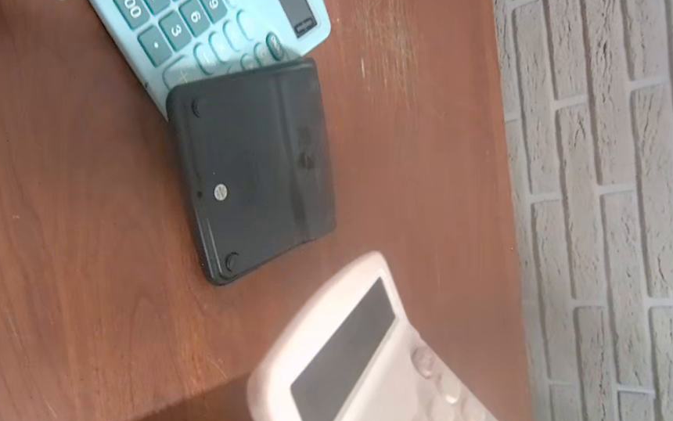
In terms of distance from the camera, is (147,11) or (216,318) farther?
(216,318)

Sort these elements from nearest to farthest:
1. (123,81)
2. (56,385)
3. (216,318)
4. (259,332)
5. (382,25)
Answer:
1. (56,385)
2. (123,81)
3. (216,318)
4. (259,332)
5. (382,25)

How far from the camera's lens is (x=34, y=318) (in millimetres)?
263

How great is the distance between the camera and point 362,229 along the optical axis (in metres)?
0.500

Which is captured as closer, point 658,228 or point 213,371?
point 213,371

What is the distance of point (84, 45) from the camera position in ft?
1.009

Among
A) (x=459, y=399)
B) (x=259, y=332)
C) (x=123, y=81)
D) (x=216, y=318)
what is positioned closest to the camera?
(x=459, y=399)

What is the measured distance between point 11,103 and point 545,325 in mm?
735

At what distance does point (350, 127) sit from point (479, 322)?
0.315 meters

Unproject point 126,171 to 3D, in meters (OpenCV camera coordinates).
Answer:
(-0.130, -0.021, 0.317)

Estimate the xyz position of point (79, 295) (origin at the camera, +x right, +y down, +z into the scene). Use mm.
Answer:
(-144, 45, 283)

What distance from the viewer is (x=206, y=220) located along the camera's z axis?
0.339 m

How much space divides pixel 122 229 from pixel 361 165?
0.259m

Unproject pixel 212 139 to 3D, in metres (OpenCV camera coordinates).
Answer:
(-0.082, -0.042, 0.342)

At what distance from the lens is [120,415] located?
290mm

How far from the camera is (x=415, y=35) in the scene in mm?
638

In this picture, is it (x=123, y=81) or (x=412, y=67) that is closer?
(x=123, y=81)

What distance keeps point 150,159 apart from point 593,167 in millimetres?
641

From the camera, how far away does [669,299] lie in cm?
70.0

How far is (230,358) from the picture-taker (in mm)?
358

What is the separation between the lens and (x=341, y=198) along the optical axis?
1.581 ft

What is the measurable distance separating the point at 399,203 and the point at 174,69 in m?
0.290

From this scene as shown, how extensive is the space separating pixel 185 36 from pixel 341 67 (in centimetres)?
19.7
